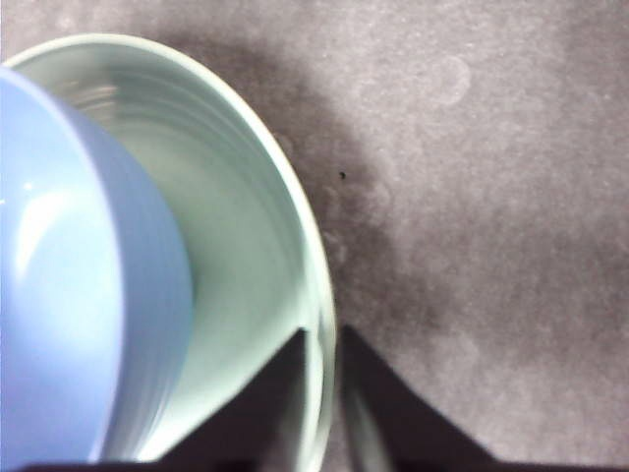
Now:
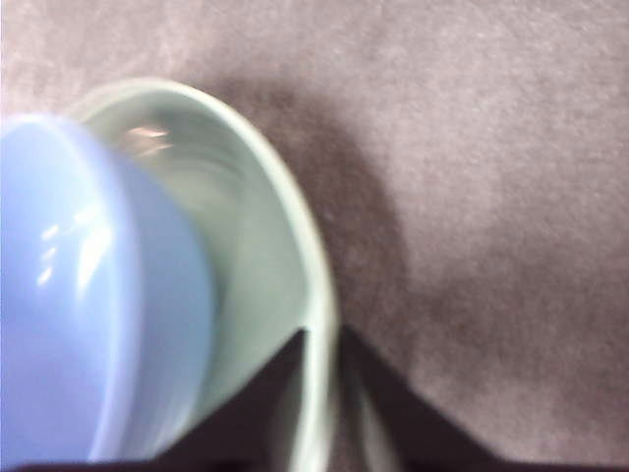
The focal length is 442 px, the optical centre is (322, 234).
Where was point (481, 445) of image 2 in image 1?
on the gripper
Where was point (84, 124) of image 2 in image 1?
out of view
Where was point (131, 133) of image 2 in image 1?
out of view
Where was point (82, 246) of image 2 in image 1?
out of view
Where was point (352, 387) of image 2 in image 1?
on the gripper
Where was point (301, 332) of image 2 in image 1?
on the gripper
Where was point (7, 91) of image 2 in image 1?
out of view
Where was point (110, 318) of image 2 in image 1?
out of view
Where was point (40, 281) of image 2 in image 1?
out of view
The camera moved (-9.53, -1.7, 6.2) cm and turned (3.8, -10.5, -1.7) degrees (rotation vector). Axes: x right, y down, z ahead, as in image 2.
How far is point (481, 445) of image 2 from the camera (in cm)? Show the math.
Same point in image 1: it moves with the camera, so can't triangulate
Estimated depth ≈ 7.0 cm
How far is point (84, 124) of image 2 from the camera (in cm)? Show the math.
Same point in image 1: out of view, so can't triangulate
Estimated depth ≈ 19.3 cm
